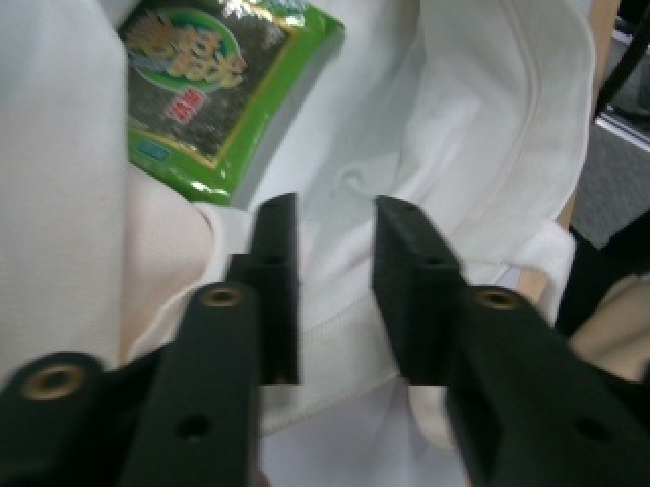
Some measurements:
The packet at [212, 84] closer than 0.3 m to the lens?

yep

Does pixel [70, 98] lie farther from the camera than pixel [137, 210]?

nope

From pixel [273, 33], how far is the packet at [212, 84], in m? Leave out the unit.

0.045

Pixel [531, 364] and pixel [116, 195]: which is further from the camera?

pixel [116, 195]

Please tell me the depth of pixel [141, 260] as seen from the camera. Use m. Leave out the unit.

0.133

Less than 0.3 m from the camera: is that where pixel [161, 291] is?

yep

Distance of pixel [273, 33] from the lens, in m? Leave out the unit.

0.219

